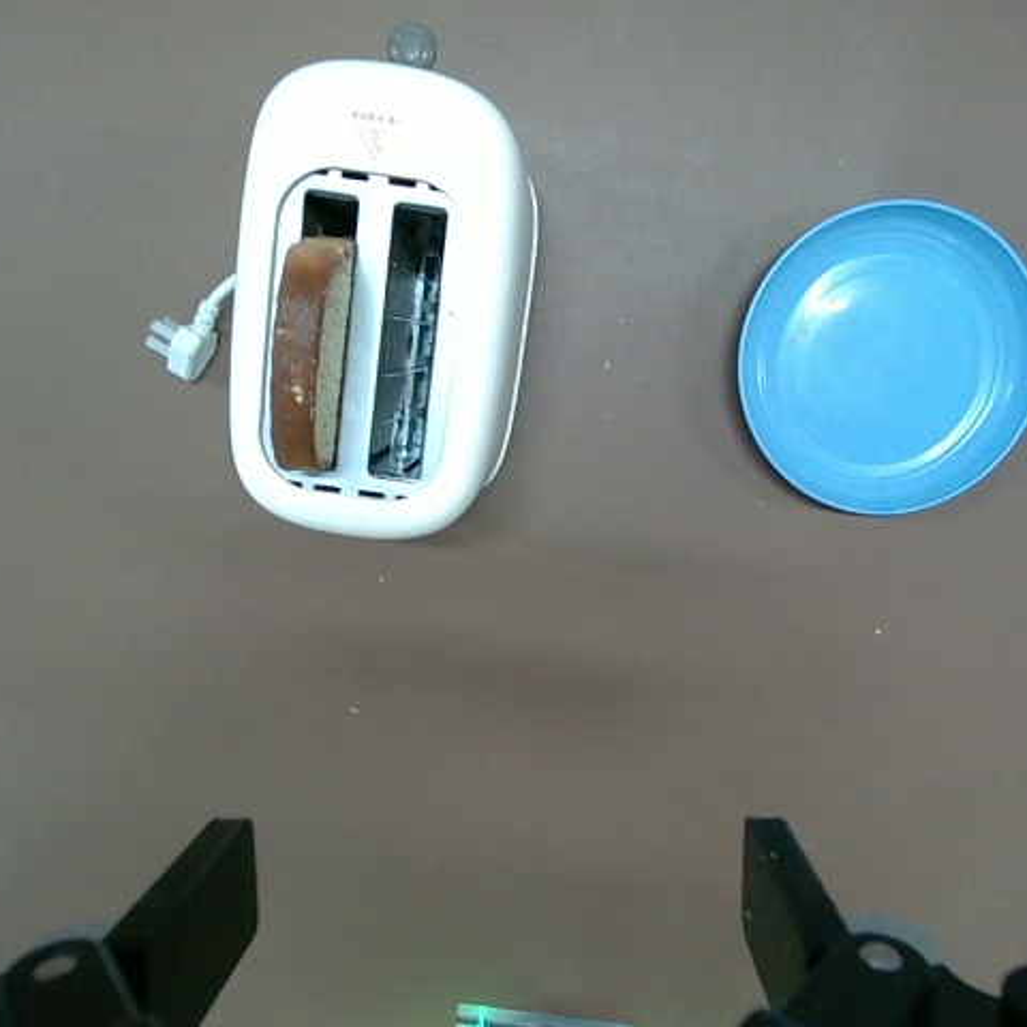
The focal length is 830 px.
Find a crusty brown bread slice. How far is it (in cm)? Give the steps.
Position in the image: (307, 336)
Endpoints: (298, 468), (319, 238)
Size in pixels = sqrt((319 - 298)^2 + (468 - 238)^2) = 231 px
True size ≈ 9.9 cm
Depth = focal length * true size / size in pixels = 830 * 9.9 / 231 = 35.6 cm
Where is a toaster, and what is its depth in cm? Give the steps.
Position in the image: (388, 219)
Endpoints: (355, 533), (407, 65)
Size in pixels = sqrt((407 - 355)^2 + (533 - 65)^2) = 471 px
True size ≈ 21.7 cm
Depth = focal length * true size / size in pixels = 830 * 21.7 / 471 = 38.2 cm
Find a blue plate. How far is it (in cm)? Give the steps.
Position in the image: (893, 354)
Endpoints: (826, 224), (960, 492)
Size in pixels = sqrt((960 - 826)^2 + (492 - 224)^2) = 300 px
True size ≈ 19.6 cm
Depth = focal length * true size / size in pixels = 830 * 19.6 / 300 = 54.2 cm
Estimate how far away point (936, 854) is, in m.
0.62
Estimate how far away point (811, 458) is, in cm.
55.1
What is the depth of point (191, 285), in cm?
54.0
